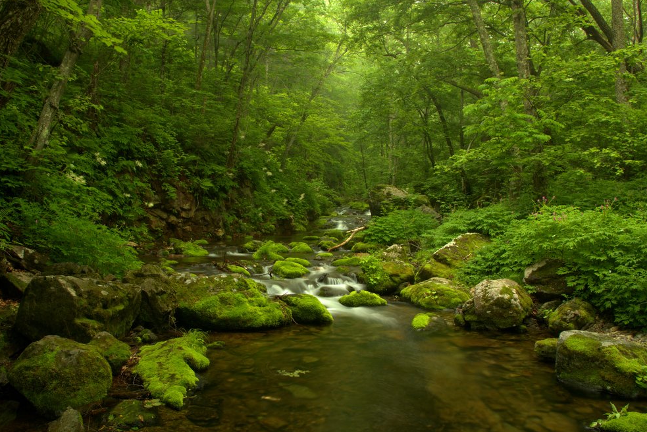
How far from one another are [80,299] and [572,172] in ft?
37.0

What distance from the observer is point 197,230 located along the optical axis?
45.1ft

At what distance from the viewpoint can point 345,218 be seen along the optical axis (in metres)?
24.5

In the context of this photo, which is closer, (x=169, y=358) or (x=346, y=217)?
(x=169, y=358)

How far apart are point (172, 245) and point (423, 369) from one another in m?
8.98

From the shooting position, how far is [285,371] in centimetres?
527

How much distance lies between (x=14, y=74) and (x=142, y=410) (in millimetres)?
4586

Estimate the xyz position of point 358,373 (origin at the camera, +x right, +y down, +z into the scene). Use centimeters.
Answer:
(51, 233, 545)

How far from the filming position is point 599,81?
1226 cm

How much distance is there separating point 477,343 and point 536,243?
2480 millimetres

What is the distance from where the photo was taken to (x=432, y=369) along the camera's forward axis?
222 inches

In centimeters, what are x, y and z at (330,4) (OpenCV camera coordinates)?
(43, -1455, 2587)

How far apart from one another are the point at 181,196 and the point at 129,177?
2192 mm

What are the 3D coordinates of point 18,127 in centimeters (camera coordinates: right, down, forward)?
(-655, -190, 762)

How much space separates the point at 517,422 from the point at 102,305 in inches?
212

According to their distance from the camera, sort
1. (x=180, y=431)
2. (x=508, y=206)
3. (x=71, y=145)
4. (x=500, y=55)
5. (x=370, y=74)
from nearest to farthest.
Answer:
1. (x=180, y=431)
2. (x=71, y=145)
3. (x=508, y=206)
4. (x=500, y=55)
5. (x=370, y=74)

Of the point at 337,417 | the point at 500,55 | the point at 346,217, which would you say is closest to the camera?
the point at 337,417

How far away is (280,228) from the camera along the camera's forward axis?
18768 millimetres

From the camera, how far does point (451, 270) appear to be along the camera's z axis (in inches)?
389

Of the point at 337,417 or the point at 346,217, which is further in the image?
the point at 346,217

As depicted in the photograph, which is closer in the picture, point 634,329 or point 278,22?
point 634,329

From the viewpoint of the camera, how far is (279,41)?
719 inches

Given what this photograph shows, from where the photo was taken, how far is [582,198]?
9599 mm
